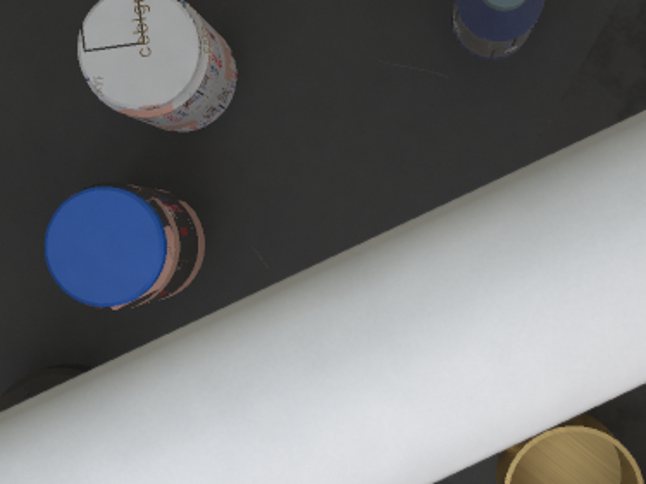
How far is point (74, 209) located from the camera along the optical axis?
0.814 metres

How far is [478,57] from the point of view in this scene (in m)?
0.939

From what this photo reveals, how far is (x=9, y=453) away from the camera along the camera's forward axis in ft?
1.039

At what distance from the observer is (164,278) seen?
0.830 meters

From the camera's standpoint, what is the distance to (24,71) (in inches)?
37.79

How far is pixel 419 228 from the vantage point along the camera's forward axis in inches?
12.86
